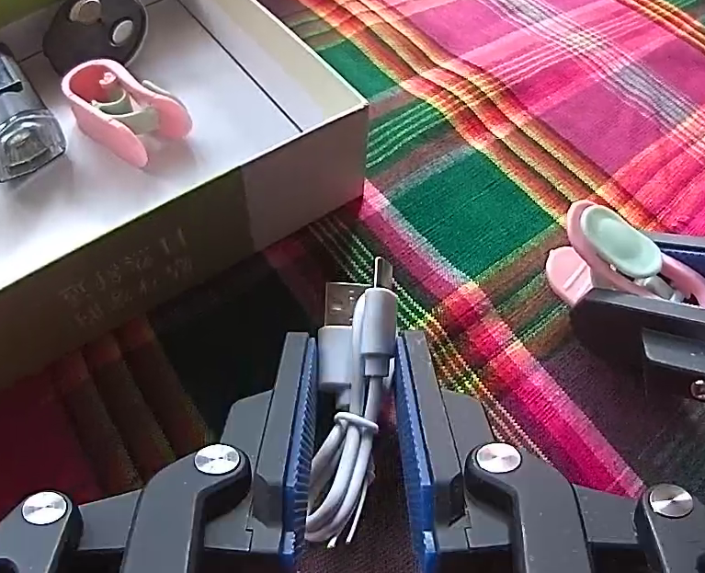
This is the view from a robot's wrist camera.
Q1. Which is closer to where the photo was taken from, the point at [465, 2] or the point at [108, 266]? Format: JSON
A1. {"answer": "point at [108, 266]"}

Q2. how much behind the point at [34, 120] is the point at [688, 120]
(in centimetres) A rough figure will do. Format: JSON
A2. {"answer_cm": 3}

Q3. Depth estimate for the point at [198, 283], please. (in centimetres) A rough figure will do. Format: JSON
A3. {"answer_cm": 15}

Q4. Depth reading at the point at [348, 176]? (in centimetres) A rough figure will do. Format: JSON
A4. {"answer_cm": 15}

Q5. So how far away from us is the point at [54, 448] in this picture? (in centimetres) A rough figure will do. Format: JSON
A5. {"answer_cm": 12}

